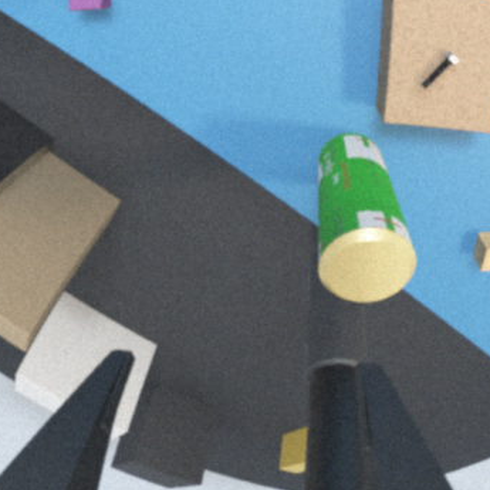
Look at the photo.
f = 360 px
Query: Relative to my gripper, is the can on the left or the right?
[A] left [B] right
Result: [B] right
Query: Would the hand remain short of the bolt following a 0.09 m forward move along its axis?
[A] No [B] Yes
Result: [B] Yes
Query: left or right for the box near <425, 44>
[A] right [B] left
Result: [A] right
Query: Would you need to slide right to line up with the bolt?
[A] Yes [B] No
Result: [A] Yes
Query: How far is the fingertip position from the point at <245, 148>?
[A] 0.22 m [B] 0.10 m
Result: [A] 0.22 m
